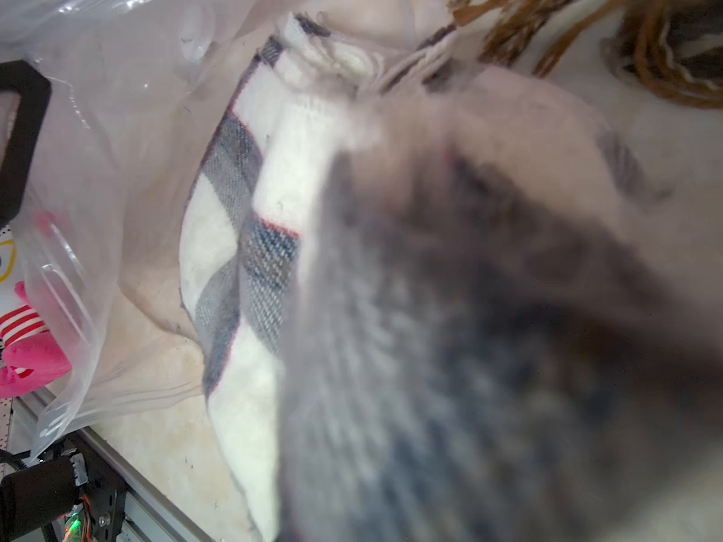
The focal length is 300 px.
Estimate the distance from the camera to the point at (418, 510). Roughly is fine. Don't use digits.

Six centimetres

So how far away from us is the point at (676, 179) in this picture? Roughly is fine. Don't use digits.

Thirteen centimetres

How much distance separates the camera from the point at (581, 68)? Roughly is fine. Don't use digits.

Fifteen centimetres

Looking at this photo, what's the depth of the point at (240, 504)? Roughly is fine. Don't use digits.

Twenty-six centimetres

